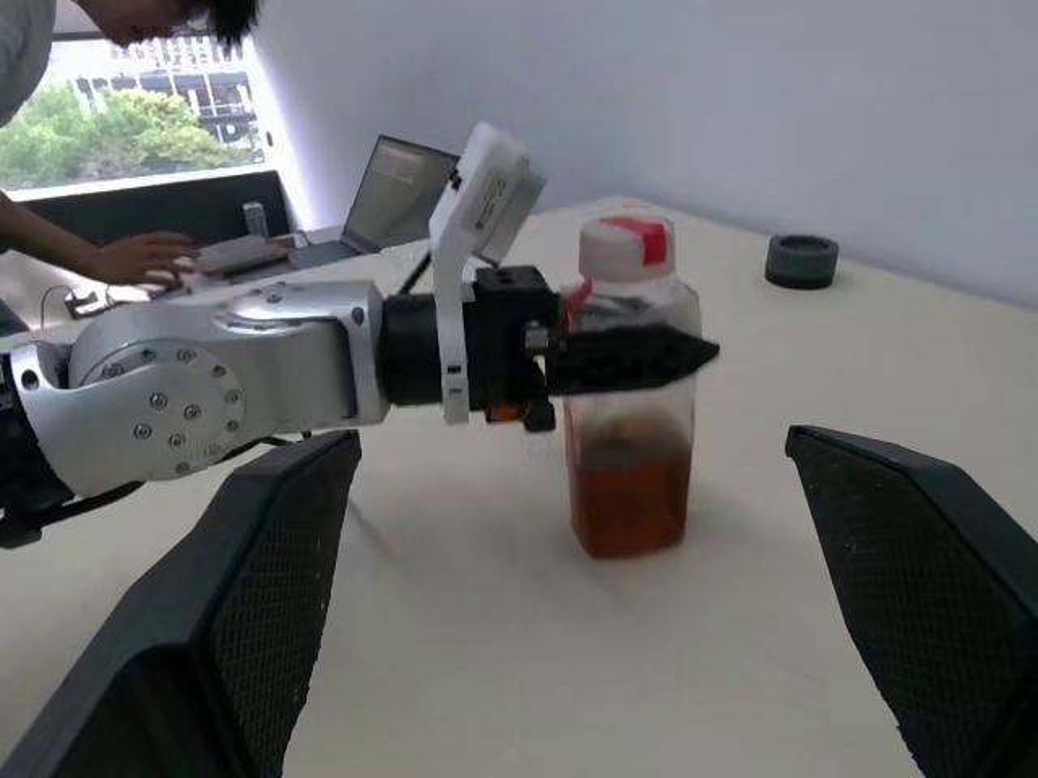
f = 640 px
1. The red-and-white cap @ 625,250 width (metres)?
About 0.04 m.
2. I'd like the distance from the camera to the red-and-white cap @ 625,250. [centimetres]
About 25 cm.
